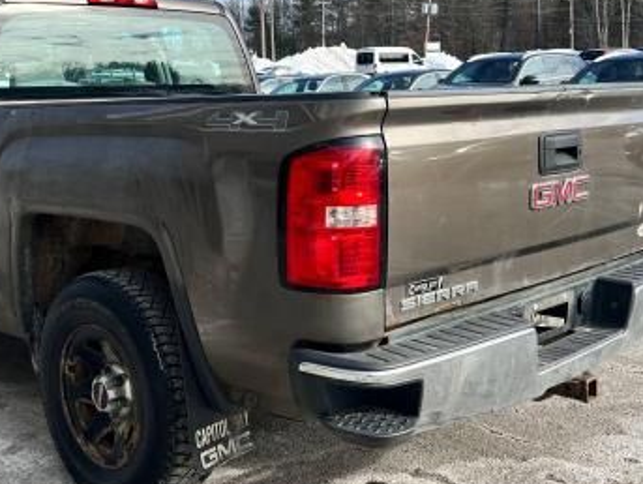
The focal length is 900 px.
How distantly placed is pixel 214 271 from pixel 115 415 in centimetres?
78

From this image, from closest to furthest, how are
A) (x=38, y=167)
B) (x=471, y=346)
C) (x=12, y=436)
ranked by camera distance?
1. (x=471, y=346)
2. (x=38, y=167)
3. (x=12, y=436)

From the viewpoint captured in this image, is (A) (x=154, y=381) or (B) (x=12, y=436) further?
(B) (x=12, y=436)

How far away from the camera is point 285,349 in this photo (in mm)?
2582

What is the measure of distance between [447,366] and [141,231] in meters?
1.12

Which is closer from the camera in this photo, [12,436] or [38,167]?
[38,167]

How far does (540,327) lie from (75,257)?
5.77 ft

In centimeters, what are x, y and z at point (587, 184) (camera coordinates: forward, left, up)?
(339, -97, 21)

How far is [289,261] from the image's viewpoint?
8.23 ft

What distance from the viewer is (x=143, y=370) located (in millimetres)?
2905

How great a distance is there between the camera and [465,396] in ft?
8.62

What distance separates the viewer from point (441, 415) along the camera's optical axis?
2.60 m

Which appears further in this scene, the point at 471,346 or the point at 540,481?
the point at 540,481

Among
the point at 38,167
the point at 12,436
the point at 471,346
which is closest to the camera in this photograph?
the point at 471,346

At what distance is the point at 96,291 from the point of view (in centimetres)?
304

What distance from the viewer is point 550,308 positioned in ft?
10.6

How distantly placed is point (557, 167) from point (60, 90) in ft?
7.29

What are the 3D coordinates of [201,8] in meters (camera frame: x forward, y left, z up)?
(4.87, 0.66, 1.29)

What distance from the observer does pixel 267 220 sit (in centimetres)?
252

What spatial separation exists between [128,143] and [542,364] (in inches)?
59.0

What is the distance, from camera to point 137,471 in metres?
3.02

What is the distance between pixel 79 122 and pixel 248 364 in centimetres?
106

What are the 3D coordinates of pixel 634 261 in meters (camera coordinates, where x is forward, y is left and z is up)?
(3.75, -1.25, -0.07)
